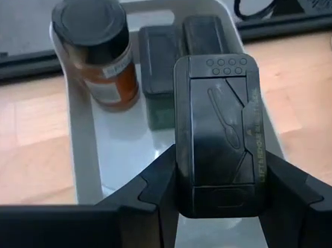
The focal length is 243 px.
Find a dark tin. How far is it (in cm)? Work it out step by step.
Position in the image: (221, 132)
Opposite edges: (217, 55), (223, 217)
Apparent size = √((223 - 217)² + (217 - 55)²) = 162 px
Actual size ≈ 5.5 cm
Depth = focal length × actual size / apparent size = 243 × 5.5 / 162 = 8.2 cm
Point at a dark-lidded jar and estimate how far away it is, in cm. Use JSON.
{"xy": [95, 48], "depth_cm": 14.4}
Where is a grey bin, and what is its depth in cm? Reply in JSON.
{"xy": [84, 167], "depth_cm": 18.1}
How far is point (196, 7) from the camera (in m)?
0.195
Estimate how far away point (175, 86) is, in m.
0.085
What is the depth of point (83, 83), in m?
0.218
